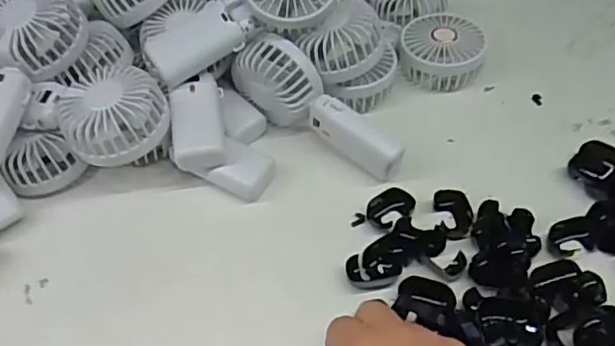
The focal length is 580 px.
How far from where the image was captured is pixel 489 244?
460 millimetres

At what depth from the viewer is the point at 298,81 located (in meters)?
0.527

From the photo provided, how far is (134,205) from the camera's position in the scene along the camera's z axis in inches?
20.43

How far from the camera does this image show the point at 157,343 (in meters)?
0.445

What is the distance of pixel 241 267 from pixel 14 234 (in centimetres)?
19.5

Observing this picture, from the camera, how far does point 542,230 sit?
18.80 inches

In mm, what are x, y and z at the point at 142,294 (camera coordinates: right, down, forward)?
(-134, 99, 470)

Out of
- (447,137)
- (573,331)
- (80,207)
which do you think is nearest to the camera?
(573,331)

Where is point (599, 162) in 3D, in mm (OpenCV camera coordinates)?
(262, -10, 522)

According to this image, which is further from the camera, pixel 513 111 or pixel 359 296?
pixel 513 111

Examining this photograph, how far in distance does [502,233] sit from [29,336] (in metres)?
0.377

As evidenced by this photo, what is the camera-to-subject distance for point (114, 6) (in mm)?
548

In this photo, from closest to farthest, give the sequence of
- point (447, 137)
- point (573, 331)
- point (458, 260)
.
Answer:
point (573, 331), point (458, 260), point (447, 137)

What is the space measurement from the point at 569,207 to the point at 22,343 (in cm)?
45.6

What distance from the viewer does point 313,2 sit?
50.6cm

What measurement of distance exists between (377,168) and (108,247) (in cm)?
24.2

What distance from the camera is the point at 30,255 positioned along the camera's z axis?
0.484 m

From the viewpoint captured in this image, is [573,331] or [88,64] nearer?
[573,331]

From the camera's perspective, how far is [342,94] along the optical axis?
561 millimetres

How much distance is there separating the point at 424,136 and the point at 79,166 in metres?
0.327

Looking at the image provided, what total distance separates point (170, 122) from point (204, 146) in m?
0.040

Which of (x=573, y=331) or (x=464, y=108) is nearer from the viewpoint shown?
(x=573, y=331)

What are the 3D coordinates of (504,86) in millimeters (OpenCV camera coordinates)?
(210, -92, 619)
